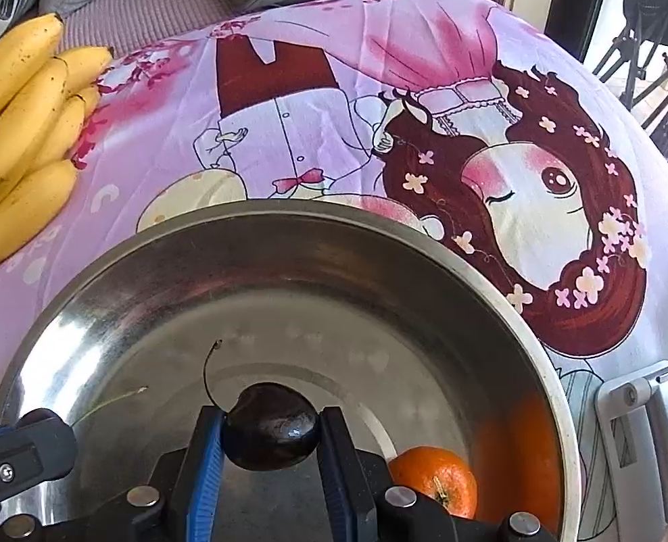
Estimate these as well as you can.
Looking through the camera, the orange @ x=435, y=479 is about 124 millimetres away.
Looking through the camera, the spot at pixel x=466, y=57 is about 271 millimetres away.
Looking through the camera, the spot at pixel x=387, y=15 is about 309 millimetres away.
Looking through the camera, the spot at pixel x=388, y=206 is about 202 millimetres away.
